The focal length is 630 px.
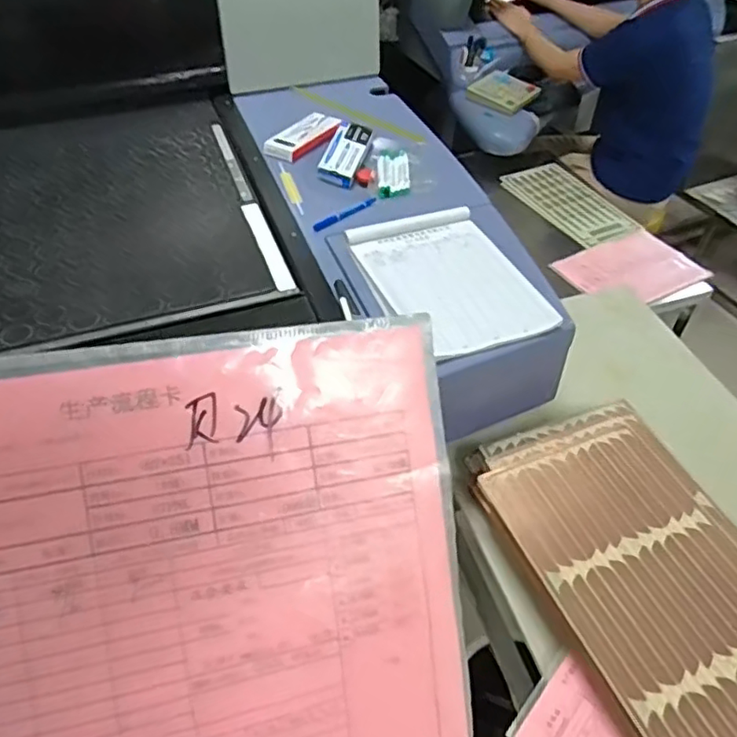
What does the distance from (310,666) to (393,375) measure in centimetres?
10.7

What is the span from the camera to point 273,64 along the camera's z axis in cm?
147.9

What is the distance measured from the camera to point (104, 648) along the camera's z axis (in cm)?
20.4

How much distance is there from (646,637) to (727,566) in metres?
0.157

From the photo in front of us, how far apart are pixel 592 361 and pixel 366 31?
36.77 inches

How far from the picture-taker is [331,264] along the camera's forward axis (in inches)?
39.21

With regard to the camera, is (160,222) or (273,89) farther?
(273,89)

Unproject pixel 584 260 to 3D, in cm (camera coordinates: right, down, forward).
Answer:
(51.9, -25.9, 150.8)

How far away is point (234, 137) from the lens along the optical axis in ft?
4.308

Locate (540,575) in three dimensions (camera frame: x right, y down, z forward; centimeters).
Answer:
(22.1, 26.5, 80.4)

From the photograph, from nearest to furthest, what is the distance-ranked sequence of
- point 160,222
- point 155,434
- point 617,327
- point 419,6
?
point 155,434 → point 160,222 → point 617,327 → point 419,6

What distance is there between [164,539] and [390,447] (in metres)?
0.083

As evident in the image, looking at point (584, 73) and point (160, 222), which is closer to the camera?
point (160, 222)

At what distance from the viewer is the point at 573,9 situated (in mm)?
2121

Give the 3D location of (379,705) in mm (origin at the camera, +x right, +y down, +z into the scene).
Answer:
(4, 125, 233)

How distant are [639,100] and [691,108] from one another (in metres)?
0.145

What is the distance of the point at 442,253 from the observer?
1001mm

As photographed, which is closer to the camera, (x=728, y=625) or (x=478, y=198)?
(x=728, y=625)

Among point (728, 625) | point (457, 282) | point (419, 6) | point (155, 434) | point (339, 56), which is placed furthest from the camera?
point (419, 6)

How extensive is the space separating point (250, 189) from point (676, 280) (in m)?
0.991

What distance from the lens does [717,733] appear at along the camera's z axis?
655 mm

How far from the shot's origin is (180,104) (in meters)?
1.455

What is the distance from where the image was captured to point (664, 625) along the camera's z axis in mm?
736
